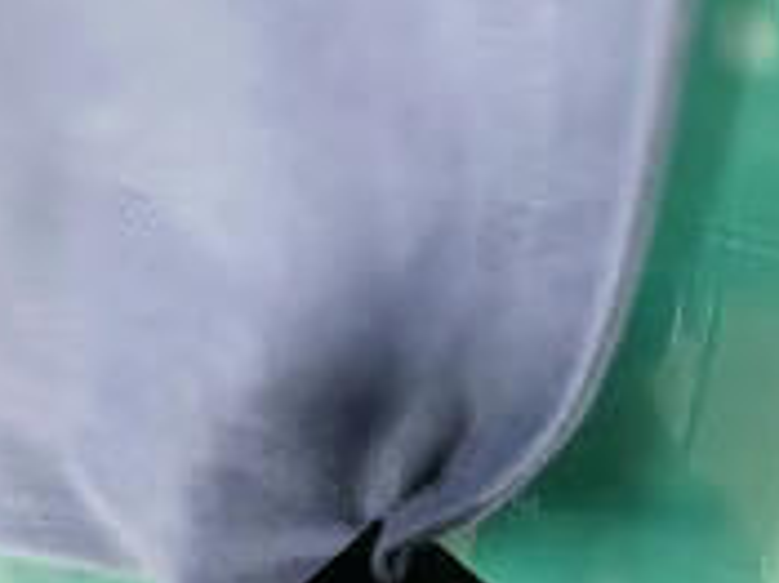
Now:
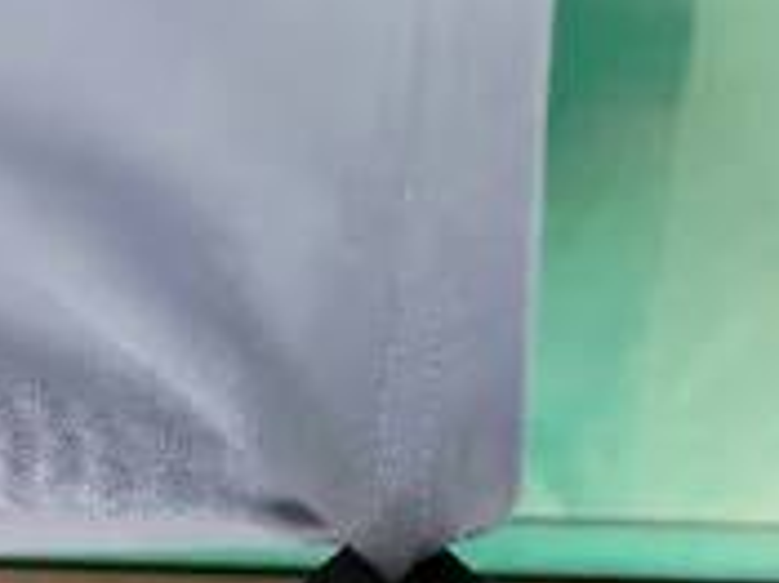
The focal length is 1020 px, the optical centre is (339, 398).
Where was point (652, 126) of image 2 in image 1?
out of view
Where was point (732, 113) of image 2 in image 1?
out of view
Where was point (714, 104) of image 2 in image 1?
out of view
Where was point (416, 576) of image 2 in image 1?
on the gripper
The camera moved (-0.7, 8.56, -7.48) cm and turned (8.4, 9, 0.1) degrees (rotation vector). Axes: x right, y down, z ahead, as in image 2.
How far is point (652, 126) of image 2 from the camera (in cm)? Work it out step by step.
In image 1: out of view, so can't triangulate
Depth by eye ≈ 22.5 cm
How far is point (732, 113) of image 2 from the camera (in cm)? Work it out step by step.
In image 1: out of view, so can't triangulate
Depth by eye ≈ 22.2 cm
